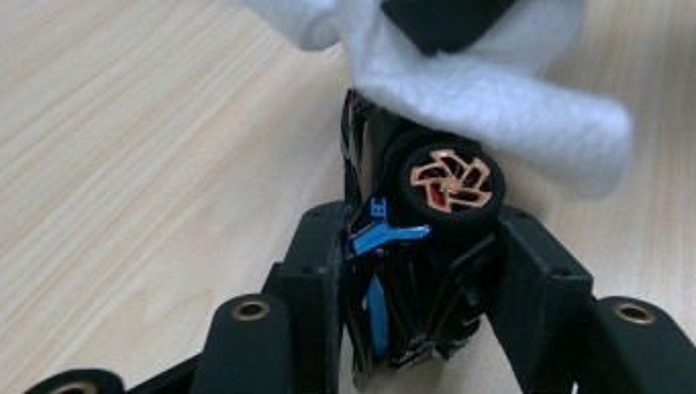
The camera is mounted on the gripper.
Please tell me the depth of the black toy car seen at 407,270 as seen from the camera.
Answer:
I'd estimate 7.8 cm.
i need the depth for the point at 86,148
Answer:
It's about 20.5 cm away.
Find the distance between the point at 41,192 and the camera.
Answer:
It's about 19.0 cm away.
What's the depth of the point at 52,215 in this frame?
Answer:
Depth: 18.2 cm.
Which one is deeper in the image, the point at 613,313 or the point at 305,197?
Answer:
The point at 305,197 is more distant.
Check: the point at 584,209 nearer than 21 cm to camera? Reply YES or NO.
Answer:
YES
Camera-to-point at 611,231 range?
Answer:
I'd estimate 15.0 cm.
